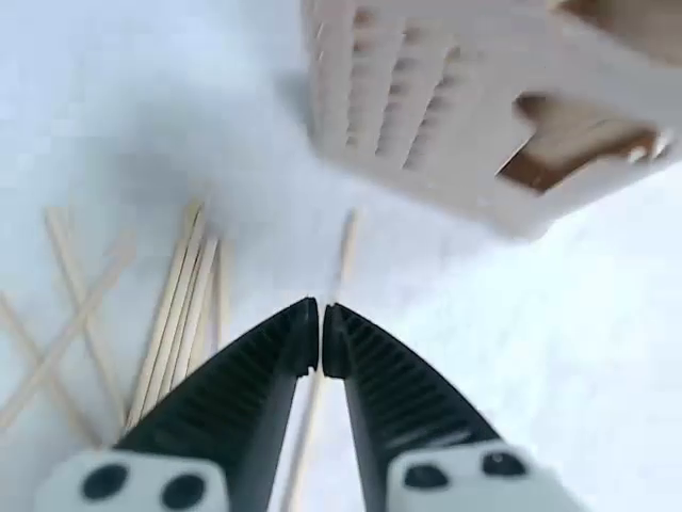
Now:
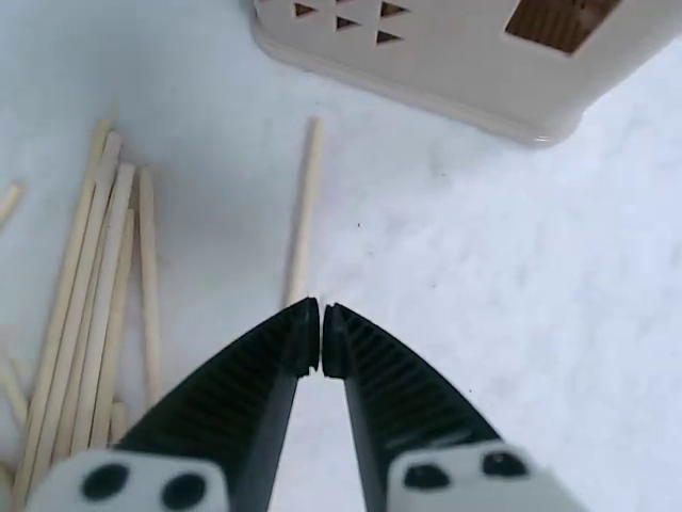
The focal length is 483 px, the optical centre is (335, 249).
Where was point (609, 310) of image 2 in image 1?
[566, 370]
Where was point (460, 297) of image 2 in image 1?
[456, 352]
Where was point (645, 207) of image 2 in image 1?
[596, 293]
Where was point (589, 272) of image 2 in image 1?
[552, 340]
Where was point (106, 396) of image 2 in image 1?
hidden
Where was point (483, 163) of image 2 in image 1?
[477, 252]
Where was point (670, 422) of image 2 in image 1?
[609, 458]
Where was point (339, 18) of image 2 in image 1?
[379, 149]
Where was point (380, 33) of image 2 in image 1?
[408, 162]
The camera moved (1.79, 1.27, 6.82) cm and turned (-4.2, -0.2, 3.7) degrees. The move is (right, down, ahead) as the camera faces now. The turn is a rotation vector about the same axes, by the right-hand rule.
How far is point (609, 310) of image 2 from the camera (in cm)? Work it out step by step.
In image 1: (566, 370)
Lens distortion: small
Corrected for the turn = (566, 370) rotated by (4.2, 0.2, -3.7) degrees = (571, 318)
Shift in x = 571 - 609 = -38 px
Pixels from centre = 571 - 335 = 236 px
Depth = (focal length · move right - pixels from centre · move ahead) / shift = (483 · 1.79 - 236 · 6.82) / (-38) = (864.57 - 1609.52) / (-38) = -744.95 / (-38) = 19.6 cm
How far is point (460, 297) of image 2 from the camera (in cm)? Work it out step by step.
In image 1: (456, 352)
Lens distortion: small
Corrected for the turn = (456, 352) rotated by (4.2, 0.2, -3.7) degrees = (461, 308)
Shift in y = 308 - 297 = 11 px
Pixels from centre = 308 - 249 = 59 px
Depth = (focal length · move down - pixels from centre · move ahead) / shift = (483 · 1.27 - 59 · 6.82) / 11 = (613.41 - 402.38) / 11 = 211.03 / 11 = 19.2 cm
